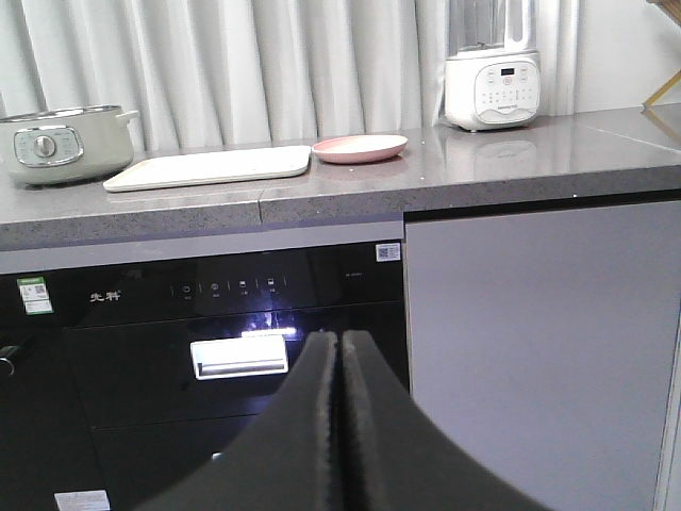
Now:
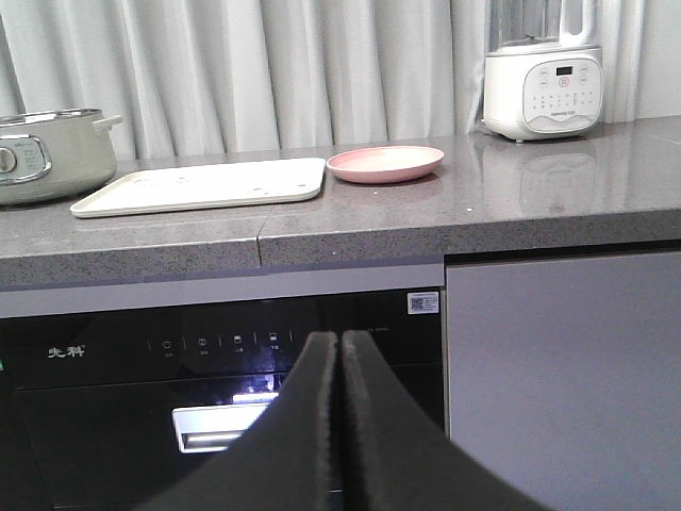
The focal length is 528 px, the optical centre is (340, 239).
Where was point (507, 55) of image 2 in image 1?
[462, 59]
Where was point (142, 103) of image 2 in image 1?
[150, 102]
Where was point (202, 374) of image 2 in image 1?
[214, 313]
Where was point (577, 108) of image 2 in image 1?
[519, 102]
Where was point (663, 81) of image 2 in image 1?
[597, 80]
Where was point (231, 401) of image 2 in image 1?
[238, 335]
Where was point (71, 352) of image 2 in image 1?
[109, 297]
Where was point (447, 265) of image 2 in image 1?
[406, 222]
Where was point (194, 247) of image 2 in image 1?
[209, 208]
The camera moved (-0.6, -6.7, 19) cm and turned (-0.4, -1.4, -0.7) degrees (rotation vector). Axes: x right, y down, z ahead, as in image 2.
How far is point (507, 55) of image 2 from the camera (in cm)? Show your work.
In image 1: (462, 59)
Lens distortion: small
Without the rotation = (462, 59) rotated by (0.4, 1.4, 0.7) degrees = (478, 55)
Shift in x = 478 − 507 = -29 px
Pixels from centre = 478 − 340 = 138 px
Depth = (focal length × move right − pixels from centre × move ahead) ÷ shift = (528 × (-0.6) − 138 × 19) ÷ (-29) = (-316.8 − 2622) ÷ (-29) = -2938.8 ÷ (-29) = 101.3 cm
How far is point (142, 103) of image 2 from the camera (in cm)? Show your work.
In image 1: (150, 102)
Lens distortion: small
Without the rotation = (150, 102) rotated by (0.4, 1.4, 0.7) degrees = (166, 97)
Shift in x = 166 − 142 = 24 px
Pixels from centre = 166 − 340 = -174 px
Depth = (focal length × move right − pixels from centre × move ahead) ÷ shift = (528 × (-0.6) − (-174) × 19) ÷ 24 = (-316.8 − (-3306)) ÷ 24 = 2989.2 ÷ 24 = 124.5 cm
